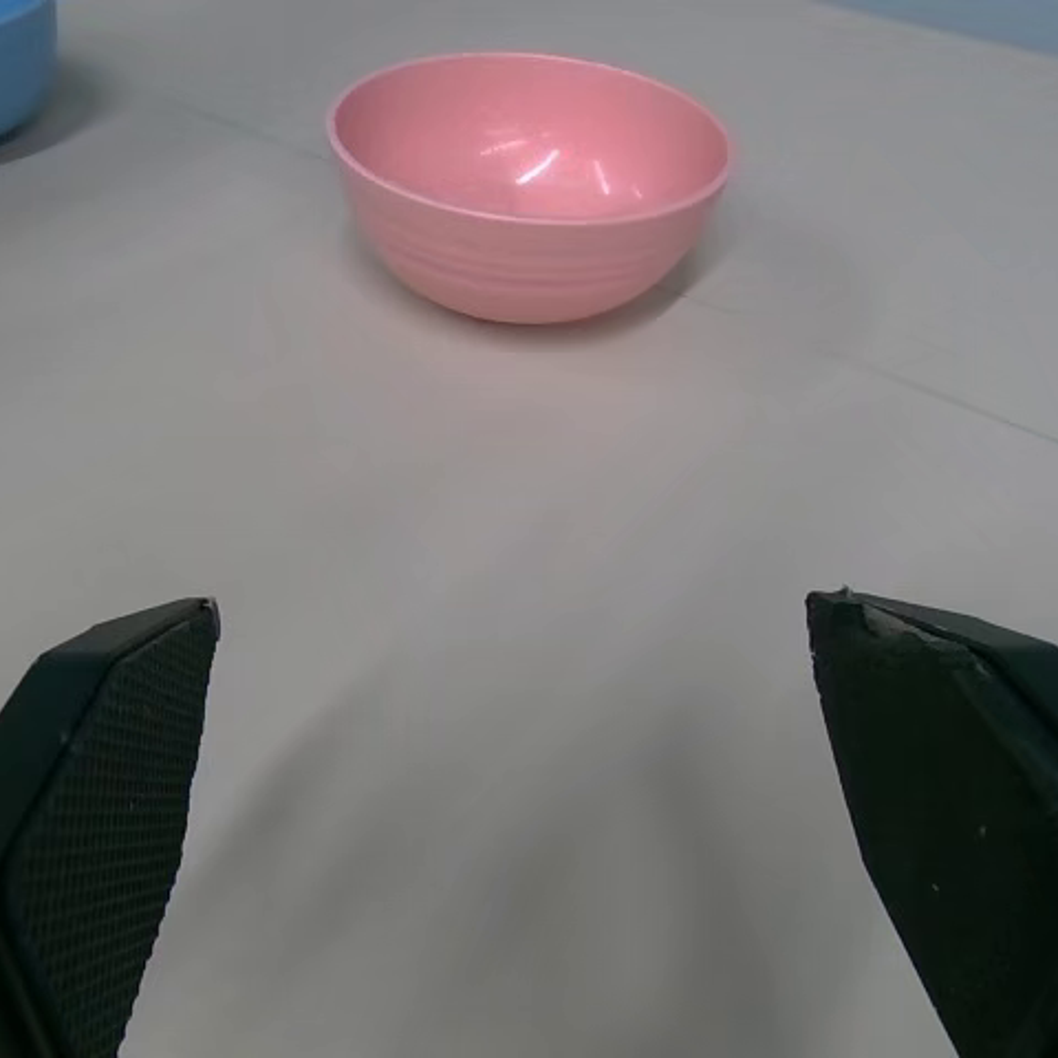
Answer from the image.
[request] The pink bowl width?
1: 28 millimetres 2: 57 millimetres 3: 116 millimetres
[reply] 3: 116 millimetres
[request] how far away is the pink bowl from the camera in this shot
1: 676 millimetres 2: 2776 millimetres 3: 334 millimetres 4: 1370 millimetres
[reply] 3: 334 millimetres
